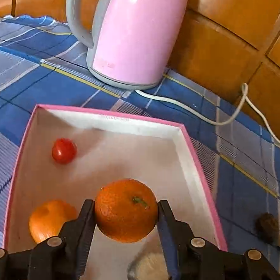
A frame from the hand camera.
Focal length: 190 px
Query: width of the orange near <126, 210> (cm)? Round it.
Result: 4
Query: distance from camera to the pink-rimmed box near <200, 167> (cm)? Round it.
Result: 21
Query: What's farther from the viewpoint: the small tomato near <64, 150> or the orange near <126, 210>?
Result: small tomato
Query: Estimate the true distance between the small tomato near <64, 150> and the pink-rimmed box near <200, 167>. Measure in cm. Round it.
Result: 15
